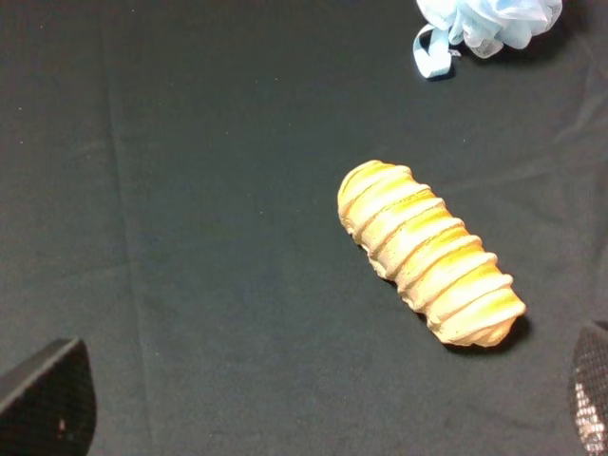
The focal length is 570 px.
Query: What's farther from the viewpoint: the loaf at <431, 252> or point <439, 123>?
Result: It's point <439, 123>.
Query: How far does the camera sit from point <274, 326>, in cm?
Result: About 37.3 centimetres.
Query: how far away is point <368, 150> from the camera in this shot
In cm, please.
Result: I'd estimate 44.9 centimetres.
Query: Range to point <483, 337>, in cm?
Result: It's about 34.6 centimetres away.
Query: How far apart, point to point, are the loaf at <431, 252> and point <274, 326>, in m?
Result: I'd say 0.111 metres.
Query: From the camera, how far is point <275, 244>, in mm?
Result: 404 millimetres, roughly.
